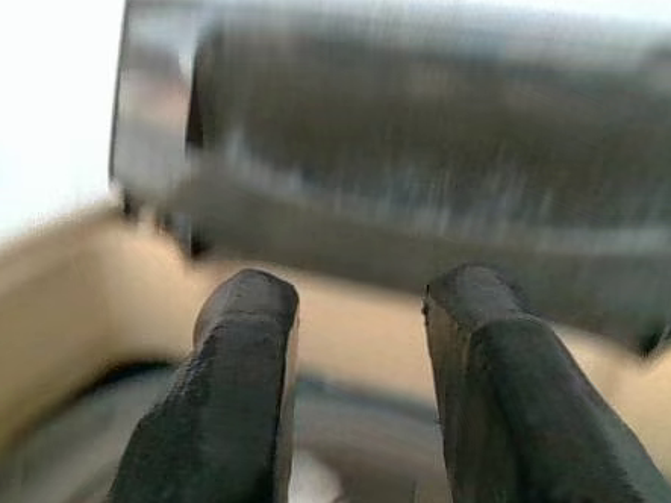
- the surface at column 421, row 134 to the surface at column 414, row 205 dist: 4.0 cm
- depth reading for the surface at column 273, row 41: 35.9 cm
- the surface at column 217, row 246 camera distance: 38.2 cm
- the surface at column 414, row 205 range from camera: 35.4 cm
- the surface at column 118, row 350 camera depth: 40.0 cm
- the surface at column 421, row 134 depth from viewpoint: 34.8 cm
- more remote of the surface at column 297, row 308 and the surface at column 624, row 337: the surface at column 624, row 337
